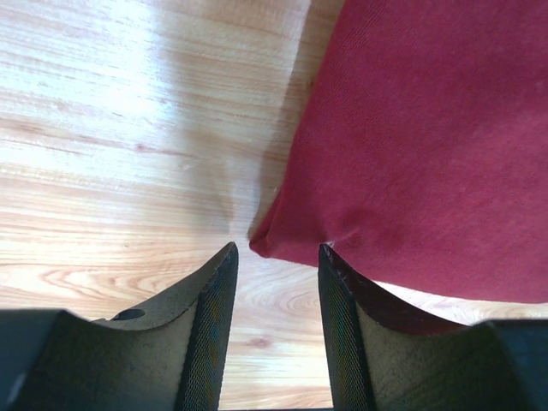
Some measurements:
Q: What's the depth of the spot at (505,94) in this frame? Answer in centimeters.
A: 11.8 cm
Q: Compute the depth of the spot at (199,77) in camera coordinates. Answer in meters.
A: 0.112 m
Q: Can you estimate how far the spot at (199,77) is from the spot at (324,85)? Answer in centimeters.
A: 4.2 cm
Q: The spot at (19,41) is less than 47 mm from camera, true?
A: no
